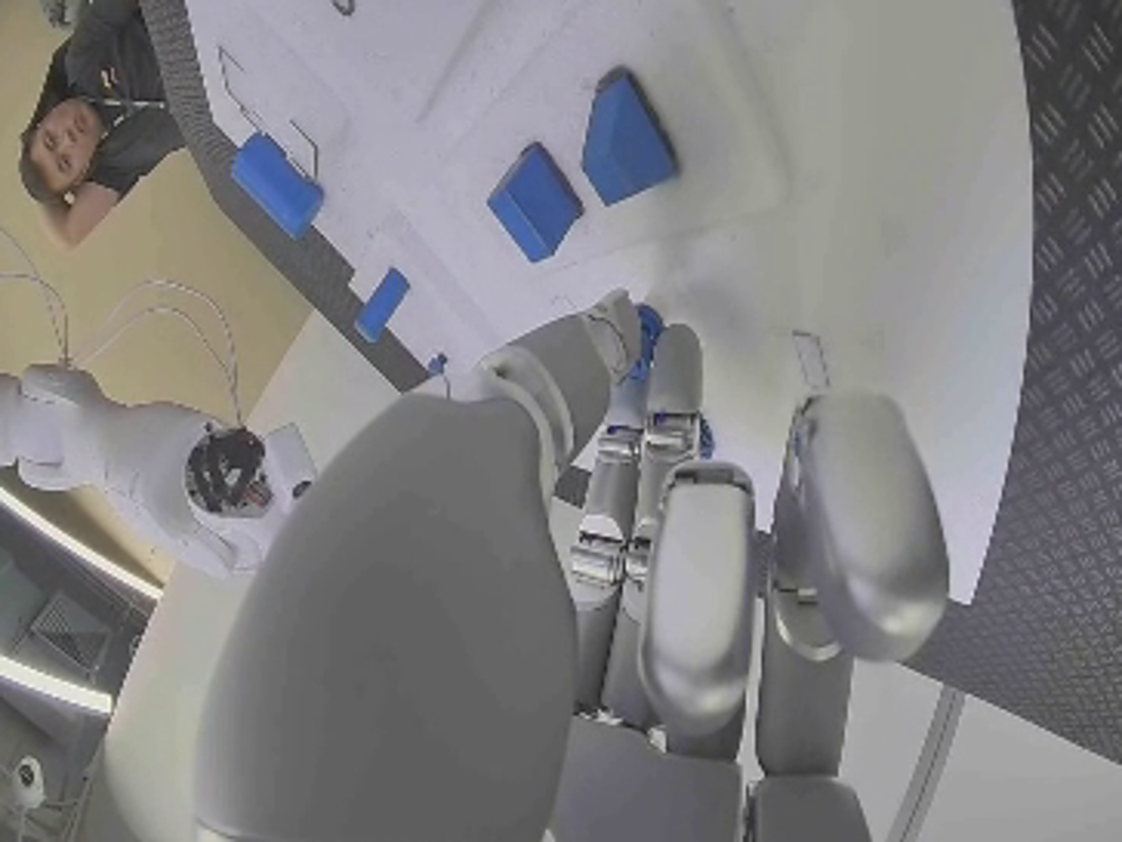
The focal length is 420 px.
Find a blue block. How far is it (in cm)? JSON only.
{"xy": [537, 205], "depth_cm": 10.8}
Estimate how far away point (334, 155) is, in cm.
17.6
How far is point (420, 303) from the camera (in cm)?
25.4
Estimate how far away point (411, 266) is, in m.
0.217
